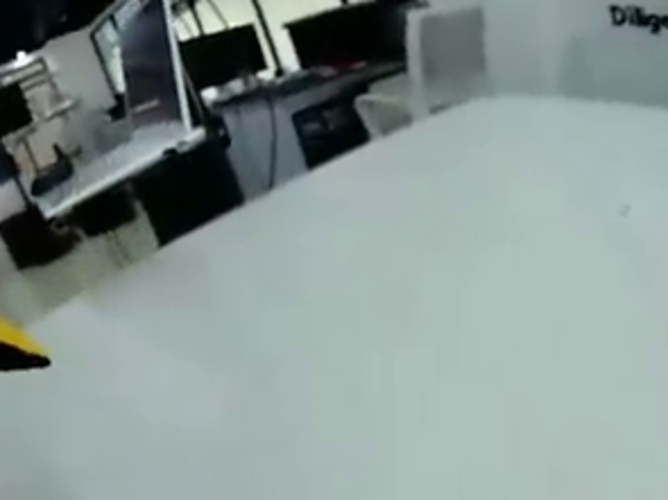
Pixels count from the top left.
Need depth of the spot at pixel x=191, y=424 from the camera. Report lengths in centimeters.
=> around 28.6cm
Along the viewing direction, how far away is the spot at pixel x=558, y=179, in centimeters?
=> around 54.6cm
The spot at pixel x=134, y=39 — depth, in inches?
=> around 30.0in
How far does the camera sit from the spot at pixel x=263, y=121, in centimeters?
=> around 218.4cm
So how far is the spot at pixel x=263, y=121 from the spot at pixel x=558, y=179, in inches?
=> around 71.5in
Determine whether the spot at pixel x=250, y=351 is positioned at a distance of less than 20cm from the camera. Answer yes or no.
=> no
